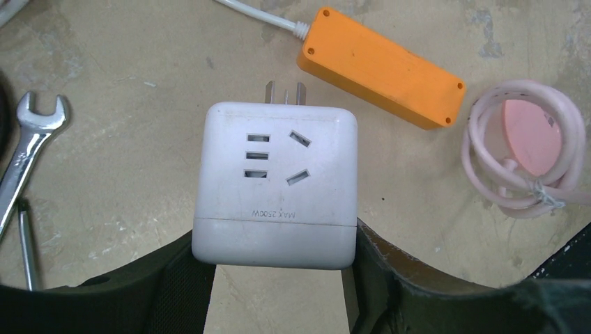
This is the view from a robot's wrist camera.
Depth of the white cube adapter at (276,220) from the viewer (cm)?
9.8
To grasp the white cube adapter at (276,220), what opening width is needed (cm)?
5.4
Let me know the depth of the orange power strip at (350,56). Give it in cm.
25.8
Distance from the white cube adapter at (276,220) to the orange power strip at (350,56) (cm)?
20.3
